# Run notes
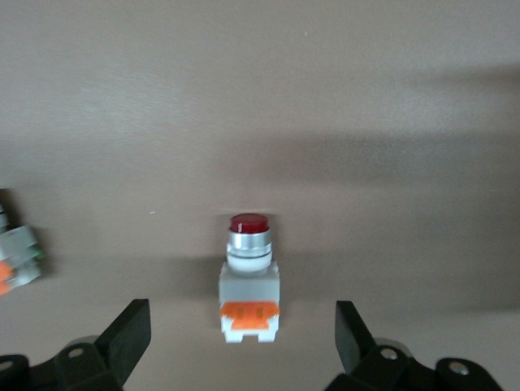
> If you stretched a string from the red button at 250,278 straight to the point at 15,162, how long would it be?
16.6 centimetres
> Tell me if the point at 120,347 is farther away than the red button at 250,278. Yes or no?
no
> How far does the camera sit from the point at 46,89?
19.0 centimetres
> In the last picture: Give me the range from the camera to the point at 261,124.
19.9 centimetres
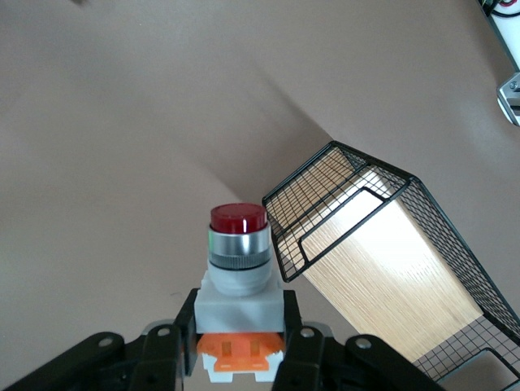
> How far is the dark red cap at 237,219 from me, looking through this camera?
12.8 centimetres
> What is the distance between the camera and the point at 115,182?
50.9 centimetres
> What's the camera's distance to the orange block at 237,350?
13.4 centimetres
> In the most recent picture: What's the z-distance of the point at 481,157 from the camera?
54.3 centimetres
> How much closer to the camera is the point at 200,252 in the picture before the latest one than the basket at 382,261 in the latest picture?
19.0 centimetres
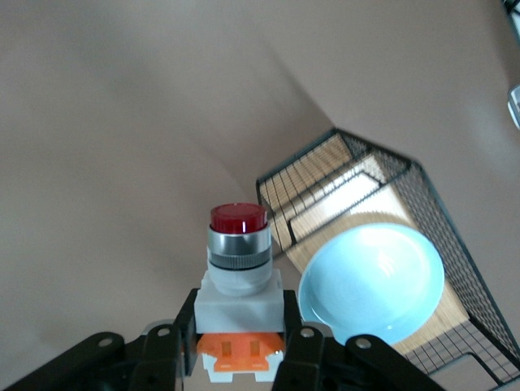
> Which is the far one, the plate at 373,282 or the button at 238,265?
the plate
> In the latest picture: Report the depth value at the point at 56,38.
43.9 centimetres
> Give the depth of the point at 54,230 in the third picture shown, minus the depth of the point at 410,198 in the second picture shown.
17.8 centimetres
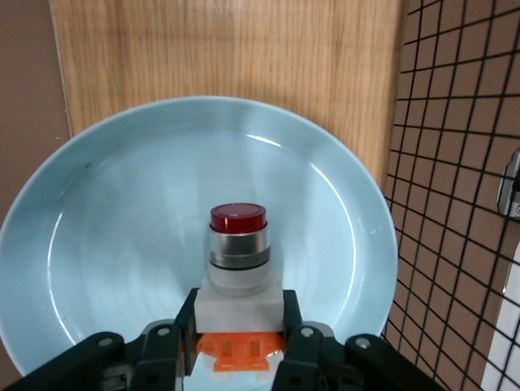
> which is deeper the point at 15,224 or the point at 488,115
the point at 488,115
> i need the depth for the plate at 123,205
14.4 centimetres
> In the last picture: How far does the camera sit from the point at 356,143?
16.0 centimetres
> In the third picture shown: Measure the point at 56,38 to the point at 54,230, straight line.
29.9 centimetres
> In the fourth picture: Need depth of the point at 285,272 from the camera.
17.0 centimetres
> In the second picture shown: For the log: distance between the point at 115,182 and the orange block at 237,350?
44.9 centimetres
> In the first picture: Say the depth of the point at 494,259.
22.4 centimetres
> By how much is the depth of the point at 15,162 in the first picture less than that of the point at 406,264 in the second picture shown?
21.1 centimetres
